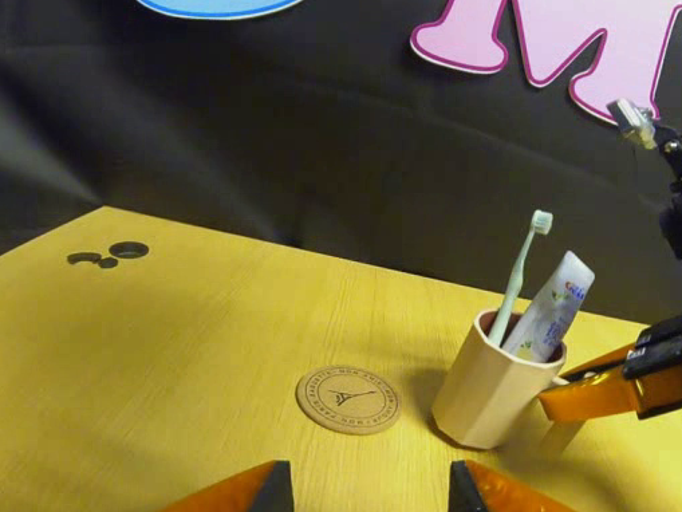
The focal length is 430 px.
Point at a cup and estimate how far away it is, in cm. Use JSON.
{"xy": [491, 386], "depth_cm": 29.0}
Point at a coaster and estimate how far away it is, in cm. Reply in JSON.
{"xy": [347, 397], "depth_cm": 34.3}
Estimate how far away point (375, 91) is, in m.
0.472
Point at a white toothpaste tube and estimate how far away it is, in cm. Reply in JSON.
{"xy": [532, 343], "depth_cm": 29.6}
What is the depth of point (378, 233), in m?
0.587
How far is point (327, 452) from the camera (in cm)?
28.4
